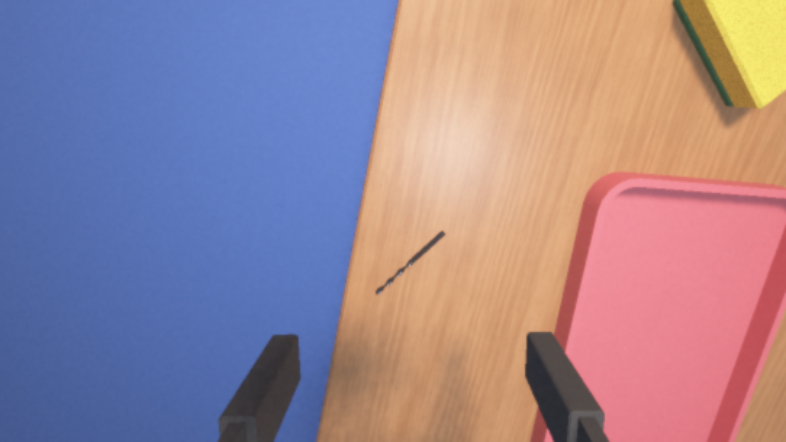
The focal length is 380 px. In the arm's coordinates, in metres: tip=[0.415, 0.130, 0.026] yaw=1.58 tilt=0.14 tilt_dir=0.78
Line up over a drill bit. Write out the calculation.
Drill bit: at (412, 260)
Where the gripper would land: (395, 231)
Error right in the image: about 0.011 m
Error up in the image: about -0.021 m
Image right, in the arm's axes = (cos(yaw), sin(yaw)) = (cos(1.58), sin(1.58)) = (-0.009, 1.000)
Image up, in the arm's axes = (-sin(yaw), cos(yaw)) = (-1.000, -0.009)
Move = error right * image right + error up * image up = 0.011 * (-0.009, 1.000) + (-0.021) * (-1.000, -0.009) = (0.021, 0.011) m
Goal = tip + move = (0.415, 0.130) + (0.021, 0.011) = (0.436, 0.141) m
Length of the move = sqrt(0.021^2 + 0.011^2) = 0.024 m
Lined up before the move (within 0.02 m)? 0.024 >= 0.02, so no
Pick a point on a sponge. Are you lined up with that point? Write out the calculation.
Sponge: at (754, 22)
Where the gripper would land: (395, 231)
Error right in the image: about 0.214 m
Error up in the image: about 0.136 m
Image right, in the arm's axes = (cos(yaw), sin(yaw)) = (cos(1.58), sin(1.58)) = (-0.009, 1.000)
Image up, in the arm's axes = (-sin(yaw), cos(yaw)) = (-1.000, -0.009)
Move = error right * image right + error up * image up = 0.214 * (-0.009, 1.000) + 0.136 * (-1.000, -0.009) = (-0.138, 0.213) m
Goal = tip + move = (0.415, 0.130) + (-0.138, 0.213) = (0.277, 0.343) m
Length of the move = sqrt((-0.138)^2 + 0.213^2) = 0.254 m
Lined up (within 0.02 m)? 0.254 >= 0.02, so no
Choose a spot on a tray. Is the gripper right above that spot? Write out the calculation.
Tray: at (679, 300)
Where the gripper would land: (395, 231)
Error right in the image: about 0.225 m
Error up in the image: about -0.067 m
Image right, in the arm's axes = (cos(yaw), sin(yaw)) = (cos(1.58), sin(1.58)) = (-0.009, 1.000)
Image up, in the arm's axes = (-sin(yaw), cos(yaw)) = (-1.000, -0.009)
Move = error right * image right + error up * image up = 0.225 * (-0.009, 1.000) + (-0.067) * (-1.000, -0.009) = (0.065, 0.226) m
Goal = tip + move = (0.415, 0.130) + (0.065, 0.226) = (0.480, 0.356) m
Length of the move = sqrt(0.065^2 + 0.226^2) = 0.235 m
Lined up (within 0.02 m)? 0.235 >= 0.02, so no
